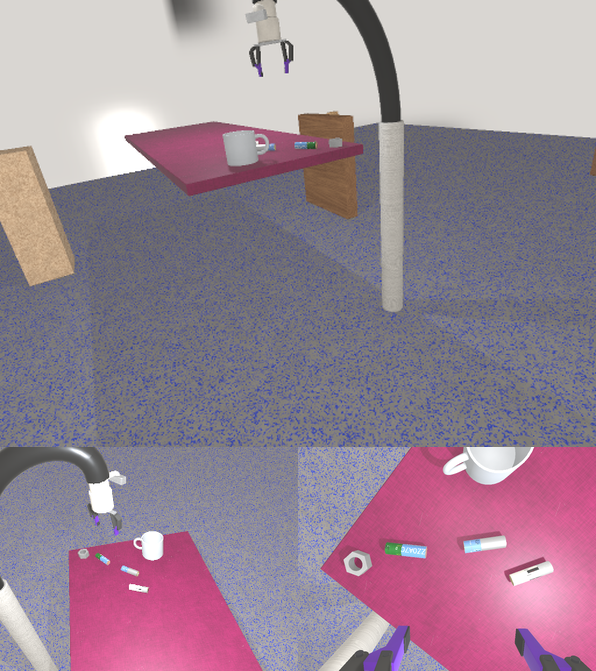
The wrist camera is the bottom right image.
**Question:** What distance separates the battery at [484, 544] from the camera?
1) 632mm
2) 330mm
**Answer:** 2

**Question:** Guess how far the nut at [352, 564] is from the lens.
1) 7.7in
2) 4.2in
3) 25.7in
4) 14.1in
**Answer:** 4

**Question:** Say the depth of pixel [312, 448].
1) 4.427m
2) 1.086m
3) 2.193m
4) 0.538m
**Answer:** 2

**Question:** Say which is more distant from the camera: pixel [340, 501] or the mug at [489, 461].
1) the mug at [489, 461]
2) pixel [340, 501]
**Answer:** 2

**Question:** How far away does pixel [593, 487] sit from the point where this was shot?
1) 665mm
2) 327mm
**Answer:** 2

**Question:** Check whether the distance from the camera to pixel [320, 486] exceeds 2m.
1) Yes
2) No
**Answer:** 2

